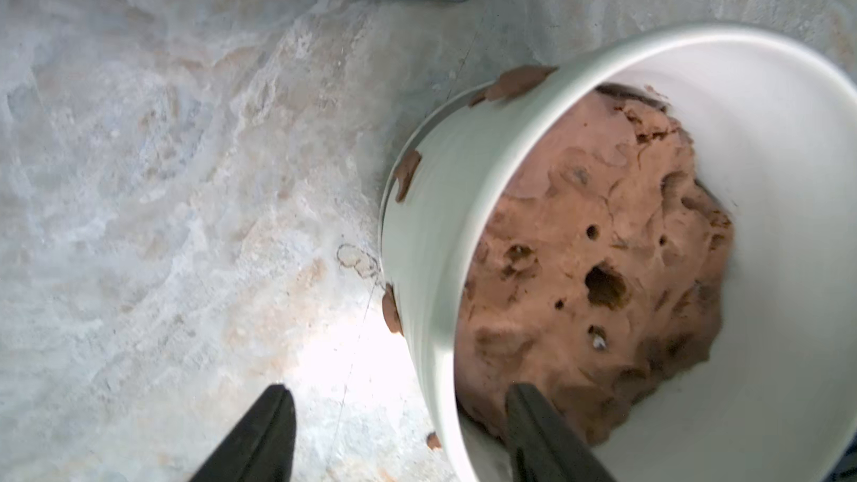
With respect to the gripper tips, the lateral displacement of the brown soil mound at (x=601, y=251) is 10.3 centimetres right.
